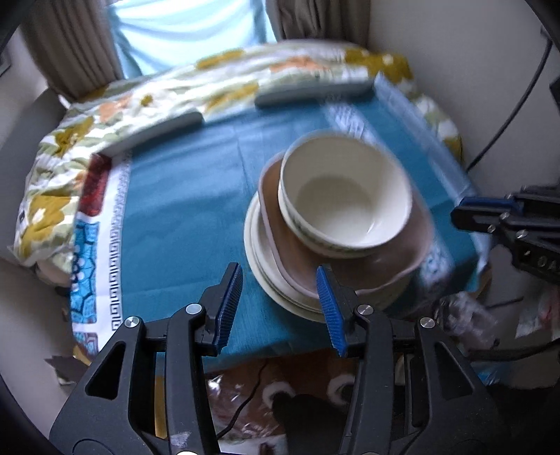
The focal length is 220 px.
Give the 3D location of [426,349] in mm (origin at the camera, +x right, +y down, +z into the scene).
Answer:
(52, 48, 53)

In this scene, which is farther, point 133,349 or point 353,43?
point 353,43

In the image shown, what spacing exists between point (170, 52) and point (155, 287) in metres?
1.565

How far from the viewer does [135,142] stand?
14.88 inches

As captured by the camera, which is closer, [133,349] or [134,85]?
[133,349]

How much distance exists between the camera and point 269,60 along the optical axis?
2.878 ft

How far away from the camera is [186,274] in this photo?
259 mm

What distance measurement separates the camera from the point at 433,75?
0.704 metres

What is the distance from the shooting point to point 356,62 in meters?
0.888

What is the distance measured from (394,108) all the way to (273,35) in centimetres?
132.4

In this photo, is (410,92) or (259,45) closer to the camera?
(410,92)

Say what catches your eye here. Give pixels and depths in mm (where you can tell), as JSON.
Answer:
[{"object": "floral blanket", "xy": [140, 98], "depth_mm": 791}, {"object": "cream bowl", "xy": [345, 196], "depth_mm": 213}, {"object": "teal patterned cloth", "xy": [182, 217], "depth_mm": 301}, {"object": "pinkish-brown plate", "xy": [392, 259]}]

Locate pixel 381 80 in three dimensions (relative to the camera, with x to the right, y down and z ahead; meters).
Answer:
(0.225, -0.300, 0.373)

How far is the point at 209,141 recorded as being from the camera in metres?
0.371

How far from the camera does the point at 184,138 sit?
15.03 inches

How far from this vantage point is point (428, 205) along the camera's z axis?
0.894ft

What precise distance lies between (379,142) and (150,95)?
1.035m

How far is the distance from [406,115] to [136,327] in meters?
0.488
